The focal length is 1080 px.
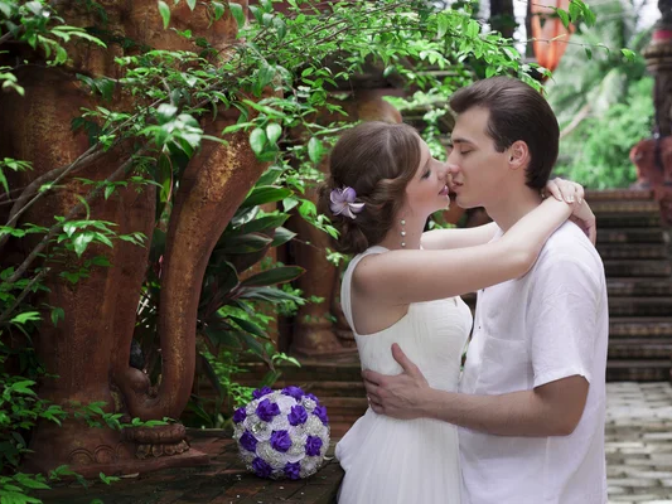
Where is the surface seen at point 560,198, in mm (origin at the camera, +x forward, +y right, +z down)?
(2617, 546, -130)

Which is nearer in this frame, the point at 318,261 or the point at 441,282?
the point at 441,282

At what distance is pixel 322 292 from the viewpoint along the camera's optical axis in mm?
6412

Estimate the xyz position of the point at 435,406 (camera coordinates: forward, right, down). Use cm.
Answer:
(266, 25, 38)

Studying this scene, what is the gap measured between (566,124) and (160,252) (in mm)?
30858

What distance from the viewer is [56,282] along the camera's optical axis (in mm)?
3157

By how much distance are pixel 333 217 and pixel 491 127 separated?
19.5 inches

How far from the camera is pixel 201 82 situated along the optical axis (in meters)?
2.82

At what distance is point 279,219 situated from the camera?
4.30 m

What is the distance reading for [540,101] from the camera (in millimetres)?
2614

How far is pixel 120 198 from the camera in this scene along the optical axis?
10.4ft

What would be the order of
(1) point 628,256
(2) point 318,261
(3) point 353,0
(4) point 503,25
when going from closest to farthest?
(3) point 353,0 < (2) point 318,261 < (4) point 503,25 < (1) point 628,256

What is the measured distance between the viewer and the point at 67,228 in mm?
2366

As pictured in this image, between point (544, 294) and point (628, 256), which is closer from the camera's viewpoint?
point (544, 294)

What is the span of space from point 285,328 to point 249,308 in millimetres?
2212

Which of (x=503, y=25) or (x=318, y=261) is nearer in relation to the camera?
(x=318, y=261)

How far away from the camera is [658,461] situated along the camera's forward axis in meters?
6.97

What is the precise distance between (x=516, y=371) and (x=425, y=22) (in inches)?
39.9

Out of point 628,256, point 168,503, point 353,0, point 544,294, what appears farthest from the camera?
point 628,256

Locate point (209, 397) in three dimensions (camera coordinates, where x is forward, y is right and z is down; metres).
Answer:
(5.73, -0.67, 0.77)

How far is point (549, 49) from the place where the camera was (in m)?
12.8

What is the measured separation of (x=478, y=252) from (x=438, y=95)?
430 centimetres

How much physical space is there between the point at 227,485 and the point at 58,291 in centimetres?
75
